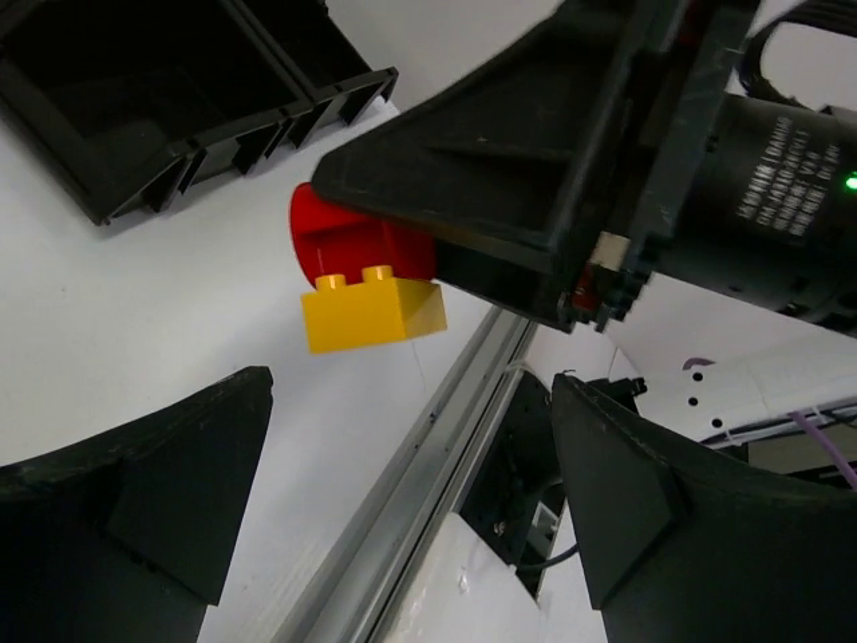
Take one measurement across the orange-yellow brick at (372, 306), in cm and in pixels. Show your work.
Real size ≈ 2.3 cm
Edges: (366, 268), (379, 343)
Size in pixels = sqrt((379 - 366)^2 + (343 - 268)^2) = 76 px
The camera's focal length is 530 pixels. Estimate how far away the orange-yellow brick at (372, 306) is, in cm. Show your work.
Distance from the camera = focal length * real size / size in pixels = 530 * 2.3 / 76 = 16.0 cm
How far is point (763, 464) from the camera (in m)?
3.110
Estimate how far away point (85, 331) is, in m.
0.315
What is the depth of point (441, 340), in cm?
52.4
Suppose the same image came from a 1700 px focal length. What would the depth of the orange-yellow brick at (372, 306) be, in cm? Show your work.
Distance from the camera = focal length * real size / size in pixels = 1700 * 2.3 / 76 = 51.4 cm
